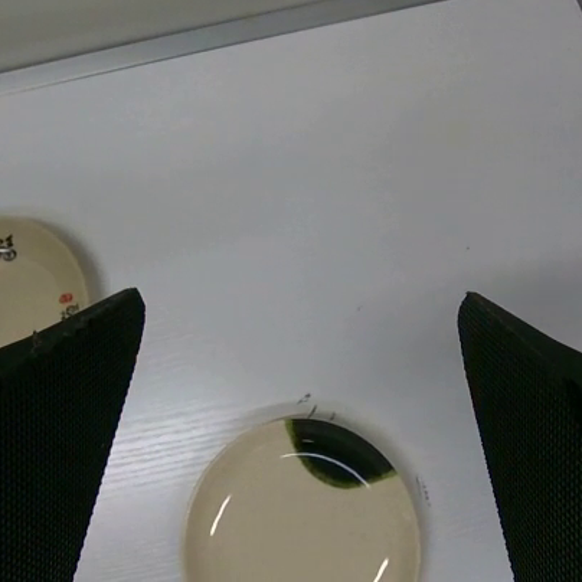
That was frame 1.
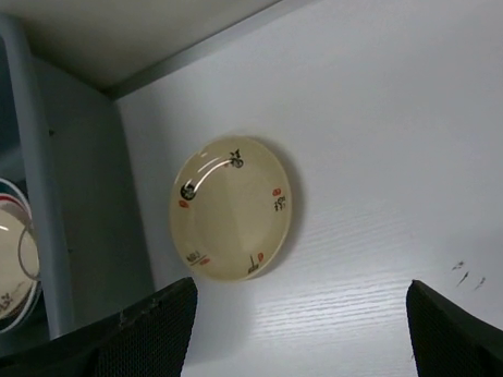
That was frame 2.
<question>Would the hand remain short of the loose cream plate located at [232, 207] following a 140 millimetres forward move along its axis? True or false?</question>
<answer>true</answer>
